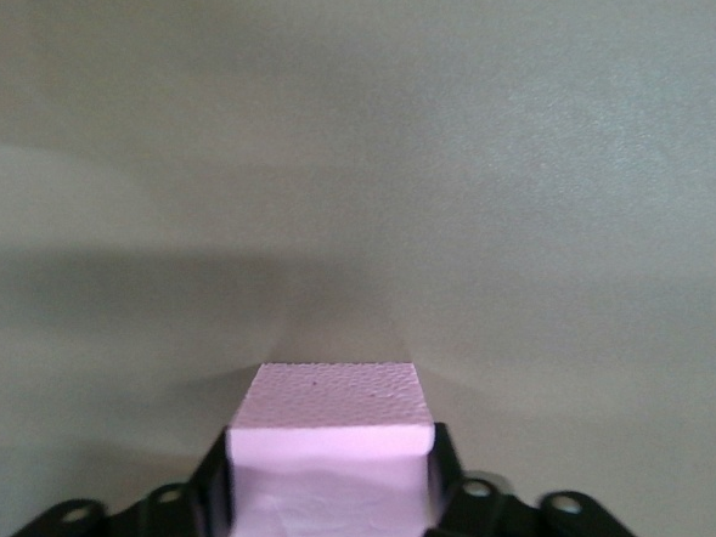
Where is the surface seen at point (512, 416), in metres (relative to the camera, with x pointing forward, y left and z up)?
(0.188, -0.062, -0.060)

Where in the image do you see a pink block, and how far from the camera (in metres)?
(328, 433), 0.128 metres

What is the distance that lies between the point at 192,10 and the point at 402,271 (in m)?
0.123

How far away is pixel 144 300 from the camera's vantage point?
185 mm

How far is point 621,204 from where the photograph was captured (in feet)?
0.580

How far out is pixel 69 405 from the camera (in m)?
0.191

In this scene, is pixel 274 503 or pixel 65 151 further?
pixel 65 151

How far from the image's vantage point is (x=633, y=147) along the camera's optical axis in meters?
0.174

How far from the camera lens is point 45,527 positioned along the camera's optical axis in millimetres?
100

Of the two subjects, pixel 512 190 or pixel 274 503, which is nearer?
pixel 274 503

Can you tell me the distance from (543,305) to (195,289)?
13.6cm

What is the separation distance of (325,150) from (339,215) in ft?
0.082

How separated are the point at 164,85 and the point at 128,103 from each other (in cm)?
1.5

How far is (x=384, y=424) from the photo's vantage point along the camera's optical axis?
13.0 cm

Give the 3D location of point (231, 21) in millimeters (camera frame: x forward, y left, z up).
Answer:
(171, 46, 90)

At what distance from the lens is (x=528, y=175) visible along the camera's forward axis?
0.176 m

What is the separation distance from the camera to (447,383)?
18.7 centimetres

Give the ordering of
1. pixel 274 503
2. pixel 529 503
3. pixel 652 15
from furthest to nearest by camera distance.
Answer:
pixel 529 503, pixel 652 15, pixel 274 503
